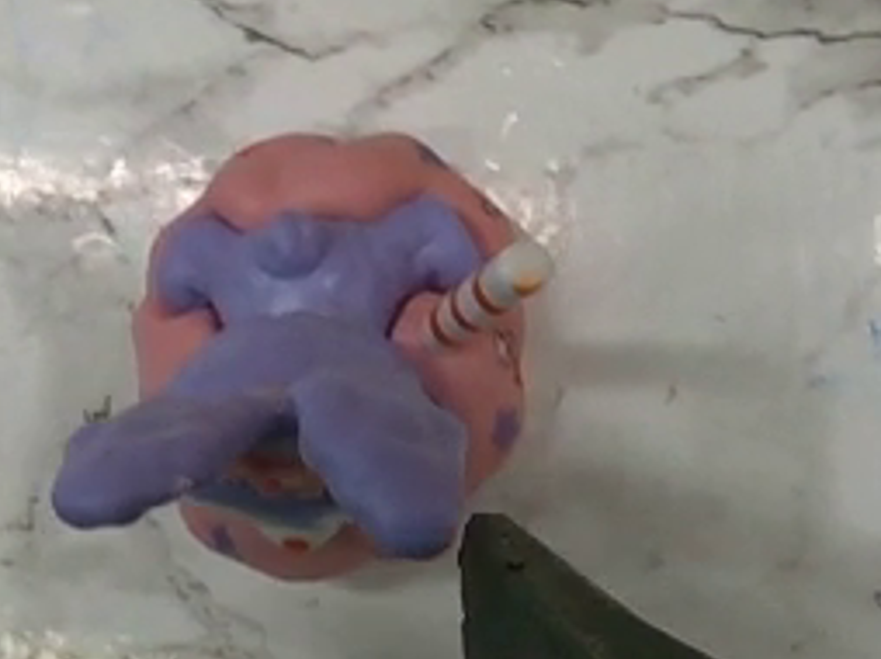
grip width for the bunny-eared toy near (331,334) (centimetres): 6
estimated depth of the bunny-eared toy near (331,334) (centimetres): 16
